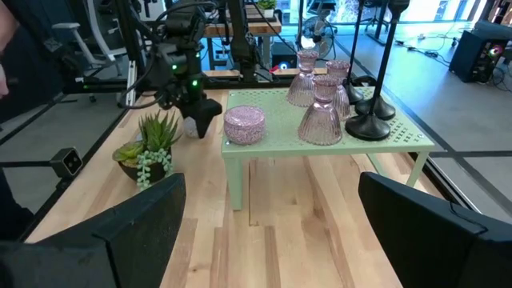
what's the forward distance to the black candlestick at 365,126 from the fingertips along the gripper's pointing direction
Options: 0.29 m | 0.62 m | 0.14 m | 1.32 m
0.29 m
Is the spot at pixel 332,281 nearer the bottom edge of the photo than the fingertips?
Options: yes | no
yes
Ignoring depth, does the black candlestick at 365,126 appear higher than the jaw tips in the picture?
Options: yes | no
yes
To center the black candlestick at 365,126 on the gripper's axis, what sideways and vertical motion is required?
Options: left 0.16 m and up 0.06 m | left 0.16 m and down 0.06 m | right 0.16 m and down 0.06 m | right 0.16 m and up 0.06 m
right 0.16 m and down 0.06 m
